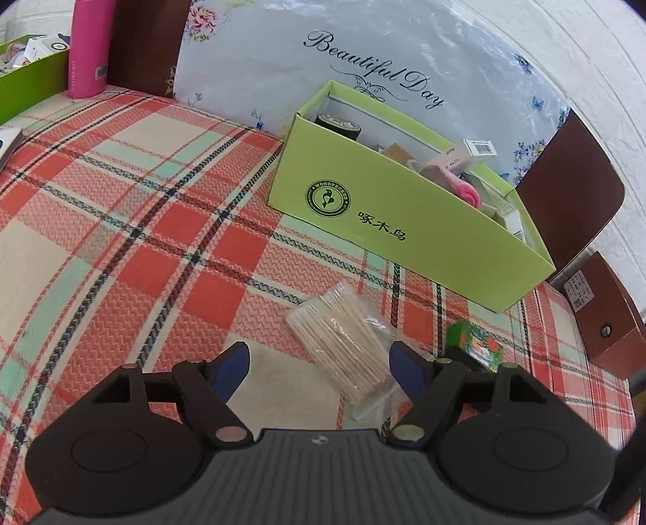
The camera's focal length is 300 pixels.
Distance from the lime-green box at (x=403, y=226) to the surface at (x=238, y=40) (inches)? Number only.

11.4

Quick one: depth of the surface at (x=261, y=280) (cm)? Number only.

20.7

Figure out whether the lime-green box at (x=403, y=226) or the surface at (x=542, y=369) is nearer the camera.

lime-green box at (x=403, y=226)

